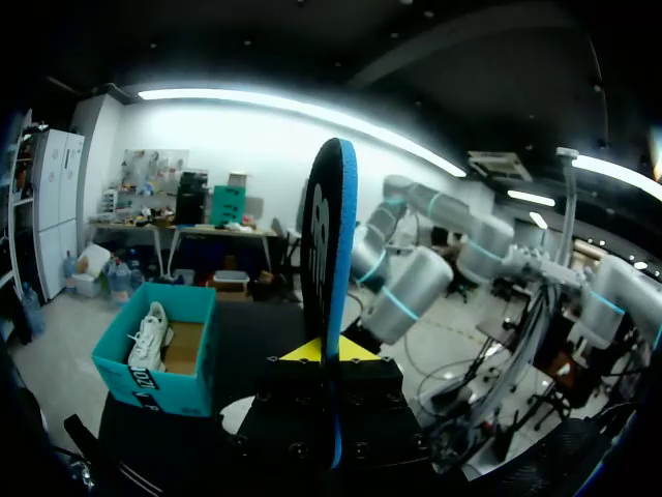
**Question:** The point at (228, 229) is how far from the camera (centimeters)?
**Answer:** Approximately 234.8 centimeters.

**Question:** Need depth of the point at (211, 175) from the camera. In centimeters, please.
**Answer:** That's 253.1 centimeters.

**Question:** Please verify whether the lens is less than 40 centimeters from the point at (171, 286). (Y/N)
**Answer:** N

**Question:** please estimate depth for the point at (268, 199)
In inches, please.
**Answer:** 116.4 inches, roughly.

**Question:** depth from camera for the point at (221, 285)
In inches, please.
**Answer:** About 86.1 inches from the camera.

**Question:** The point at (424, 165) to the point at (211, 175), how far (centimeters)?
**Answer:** Roughly 379.0 centimeters in a straight line.

